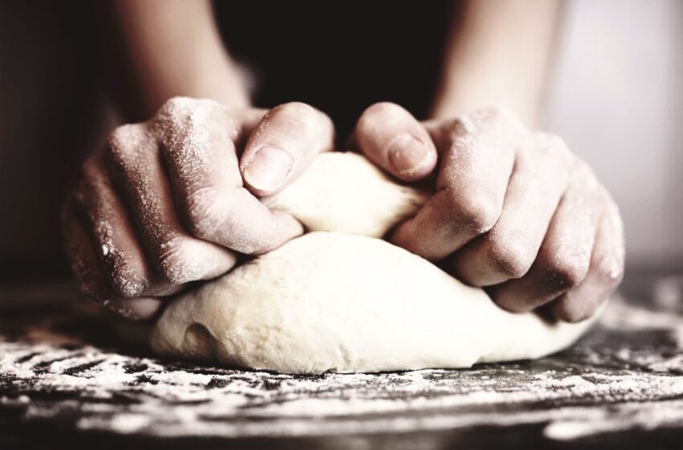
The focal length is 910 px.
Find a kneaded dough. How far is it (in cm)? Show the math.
Position in the image: (347, 294)
Edge pixels: (173, 300), (588, 323)
Size in the image = √((588 − 173)² + (323 − 300)²) = 416 px
Actual size ≈ 18.0 cm
Distance from the camera = focal length × actual size / size in the image = 910 × 18.0 / 416 = 39.4 cm
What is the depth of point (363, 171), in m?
0.42
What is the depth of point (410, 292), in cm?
39.2
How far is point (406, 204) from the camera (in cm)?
41.7
